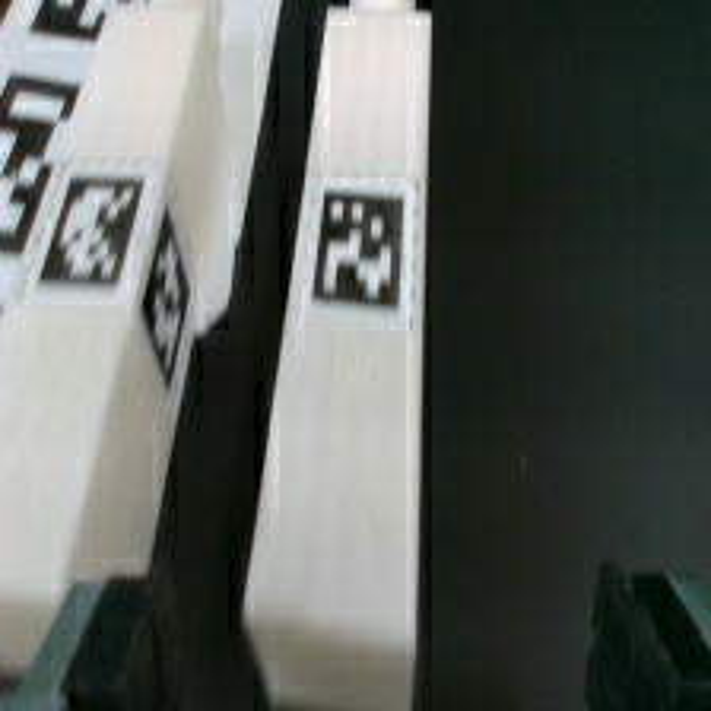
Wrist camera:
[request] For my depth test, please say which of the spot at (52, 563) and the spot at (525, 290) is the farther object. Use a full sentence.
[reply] Between the spot at (52, 563) and the spot at (525, 290), the object deeper in the scene is the spot at (525, 290).
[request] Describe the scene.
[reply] Two long, pale bars with square black-and-white markers lie side by side on a dark surface. More printed markers on white show at the top left, and dark gripper fingers are visible at the bottom corners.
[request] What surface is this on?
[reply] A plain black surface
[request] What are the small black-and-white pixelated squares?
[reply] Fiducial marker tags
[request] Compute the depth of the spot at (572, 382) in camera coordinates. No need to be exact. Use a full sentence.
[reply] From where the picture was taken, the spot at (572, 382) is about 14 centimetres away.
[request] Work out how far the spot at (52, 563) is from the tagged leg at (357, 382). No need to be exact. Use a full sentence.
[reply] As the crow flies, the spot at (52, 563) to the tagged leg at (357, 382) is 6 centimetres.
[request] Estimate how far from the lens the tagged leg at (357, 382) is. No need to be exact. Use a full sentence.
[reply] Seen from the camera, the tagged leg at (357, 382) lies at a depth of 10 centimetres.
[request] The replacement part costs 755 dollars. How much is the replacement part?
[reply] The replacement part costs 755 dollars.
